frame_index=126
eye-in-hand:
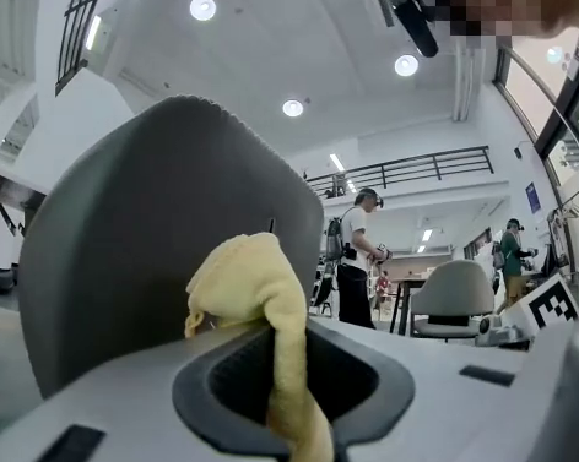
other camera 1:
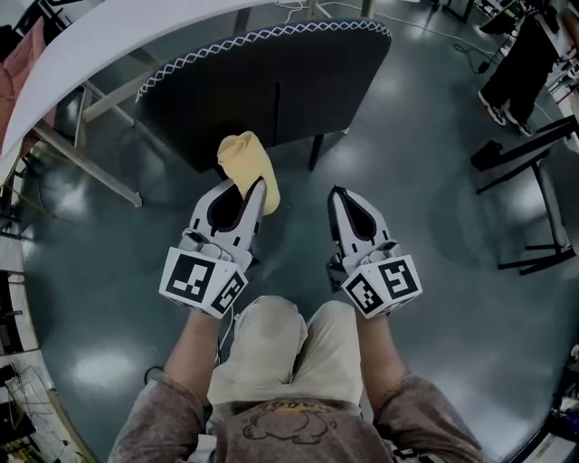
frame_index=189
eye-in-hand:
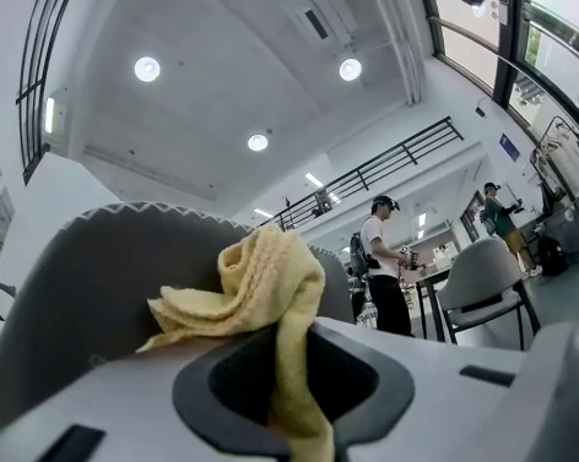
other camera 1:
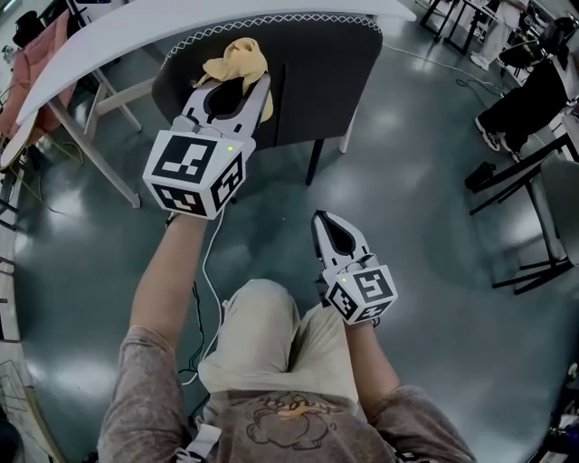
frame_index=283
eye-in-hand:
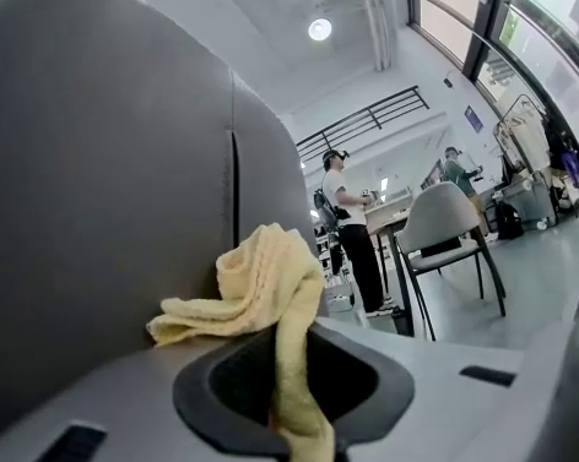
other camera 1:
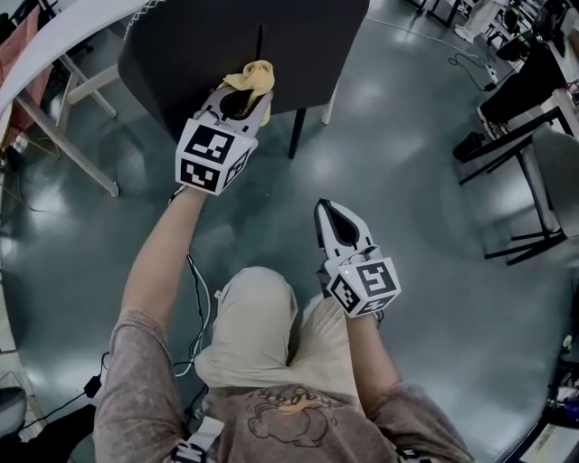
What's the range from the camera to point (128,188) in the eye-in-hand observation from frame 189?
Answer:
6.14 metres
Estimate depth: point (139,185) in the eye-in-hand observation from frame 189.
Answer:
6.30 metres
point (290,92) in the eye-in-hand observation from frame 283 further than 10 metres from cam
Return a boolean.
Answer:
false
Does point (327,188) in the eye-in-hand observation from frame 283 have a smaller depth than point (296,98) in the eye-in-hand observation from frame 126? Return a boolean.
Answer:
true
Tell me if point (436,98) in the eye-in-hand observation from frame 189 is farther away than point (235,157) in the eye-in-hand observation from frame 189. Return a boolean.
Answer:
false
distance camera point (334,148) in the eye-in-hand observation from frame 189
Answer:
5.68 metres
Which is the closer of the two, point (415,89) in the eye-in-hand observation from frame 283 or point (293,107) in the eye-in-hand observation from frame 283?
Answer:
point (415,89) in the eye-in-hand observation from frame 283
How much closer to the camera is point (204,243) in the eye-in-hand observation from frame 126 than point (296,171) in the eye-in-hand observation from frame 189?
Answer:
6.26 metres
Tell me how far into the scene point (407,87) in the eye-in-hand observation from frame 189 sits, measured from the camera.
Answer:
3.81 metres
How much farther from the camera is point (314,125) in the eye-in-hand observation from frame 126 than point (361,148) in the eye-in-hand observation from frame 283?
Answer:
2.00 metres
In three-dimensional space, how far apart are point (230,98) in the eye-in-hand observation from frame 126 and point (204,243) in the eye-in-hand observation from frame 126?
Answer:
7.23 metres
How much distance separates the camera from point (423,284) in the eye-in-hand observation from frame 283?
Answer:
1.92 metres
